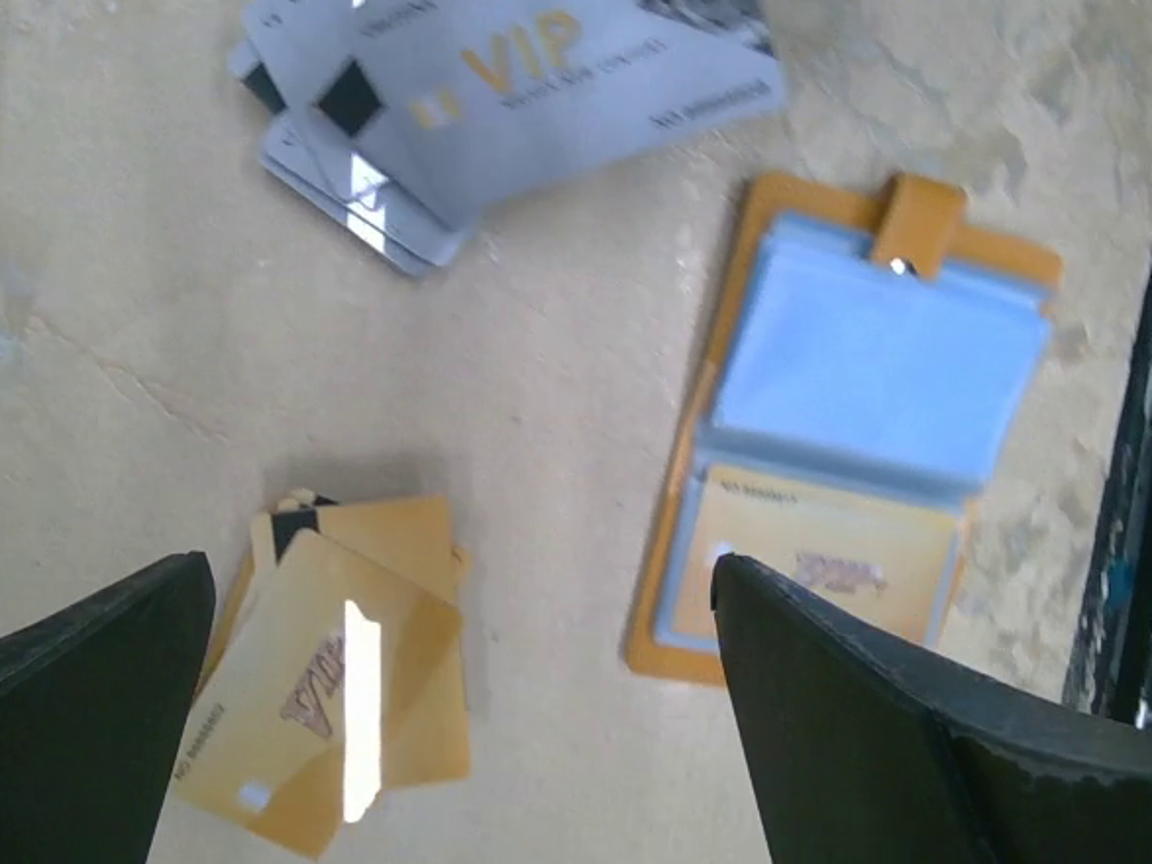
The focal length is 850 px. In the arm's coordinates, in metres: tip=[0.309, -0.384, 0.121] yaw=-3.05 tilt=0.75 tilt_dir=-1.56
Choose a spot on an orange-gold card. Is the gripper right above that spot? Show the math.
Orange-gold card: pixel (261, 772)
Going straight down, the gripper lands at: (444, 483)
Offset right in the image ~ -0.052 m
Offset up in the image ~ -0.080 m
Image right, in the arm's axes = (cos(yaw), sin(yaw)) = (cos(-3.05), sin(-3.05)) = (-0.996, -0.091)
Image up, in the arm's axes = (-sin(yaw), cos(yaw)) = (0.091, -0.996)
Move = offset right * image right + offset up * image up = -0.052 * (-0.996, -0.091) + (-0.080) * (0.091, -0.996) = (0.045, 0.084) m
Target = tip + move = (0.309, -0.384) + (0.045, 0.084) = (0.354, -0.300) m
Length of the move = sqrt(0.045**2 + 0.084**2) = 0.095 m
Lined up (within 0.02 m)? 0.095 >= 0.02, so no
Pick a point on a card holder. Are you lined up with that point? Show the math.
Card holder: pixel (880, 334)
Going straight down, the gripper lands at: (444, 483)
Offset right in the image ~ 0.127 m
Offset up in the image ~ 0.047 m
Image right, in the arm's axes = (cos(yaw), sin(yaw)) = (cos(-3.05), sin(-3.05)) = (-0.996, -0.091)
Image up, in the arm's axes = (-sin(yaw), cos(yaw)) = (0.091, -0.996)
Move = offset right * image right + offset up * image up = 0.127 * (-0.996, -0.091) + 0.047 * (0.091, -0.996) = (-0.122, -0.058) m
Target = tip + move = (0.309, -0.384) + (-0.122, -0.058) = (0.187, -0.442) m
Length of the move = sqrt((-0.122)**2 + (-0.058)**2) = 0.135 m
Lined up (within 0.02 m)? 0.135 >= 0.02, so no
